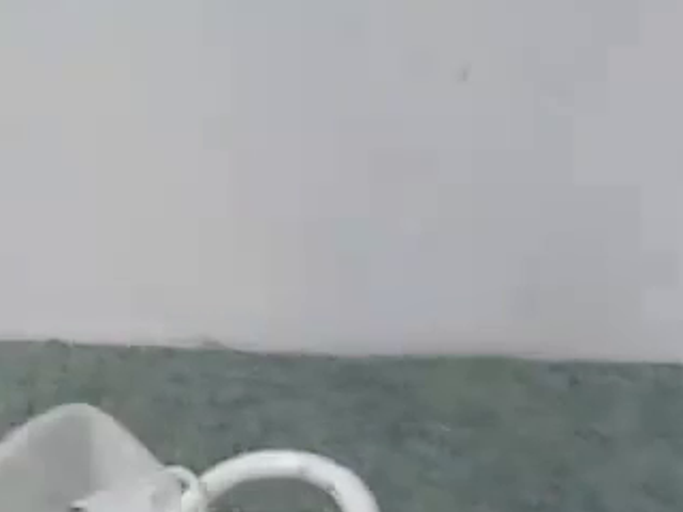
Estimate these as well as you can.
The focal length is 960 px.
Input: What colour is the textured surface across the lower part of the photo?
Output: It is a muted grey-green.
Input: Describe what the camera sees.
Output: A plain, pale grey surface like a wall fills most of the view, with a mottled grey-green band below it. At the bottom left there is a white rounded shape and a curved white tube-like loop. The picture is blurry and no other distinct objects stand out.
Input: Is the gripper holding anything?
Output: No object can be seen in the gripper's grasp, though only a small part of the white hardware at the bottom edge is in view.
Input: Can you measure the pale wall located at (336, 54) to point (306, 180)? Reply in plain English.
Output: About 5.2 cm apart.
